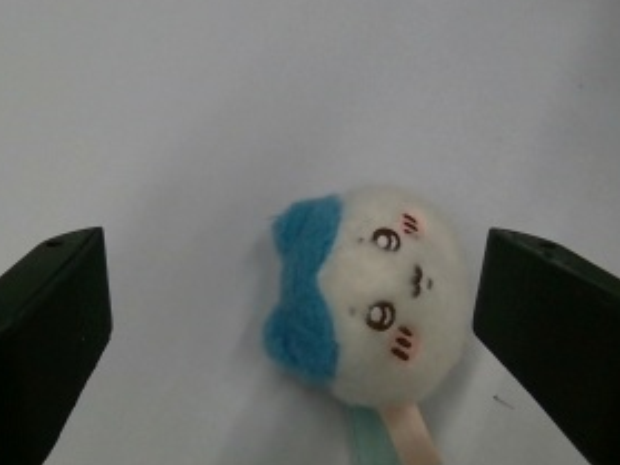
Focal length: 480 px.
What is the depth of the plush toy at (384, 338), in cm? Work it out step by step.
Physical size: about 5.3 cm
Opposite edges: (263, 328), (462, 346)
Size in pixels = sqrt((462 - 263)^2 + (346 - 328)^2) = 200 px
Depth = focal length * physical size / size in pixels = 480 * 5.3 / 200 = 12.7 cm
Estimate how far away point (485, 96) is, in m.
0.176
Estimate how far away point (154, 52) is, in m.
0.194
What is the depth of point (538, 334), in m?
0.086
